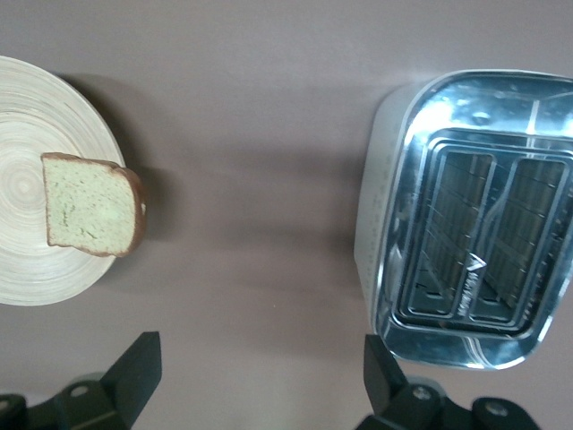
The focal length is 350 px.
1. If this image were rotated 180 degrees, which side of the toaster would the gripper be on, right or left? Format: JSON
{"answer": "right"}
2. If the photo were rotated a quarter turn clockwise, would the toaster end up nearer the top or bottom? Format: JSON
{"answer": "bottom"}
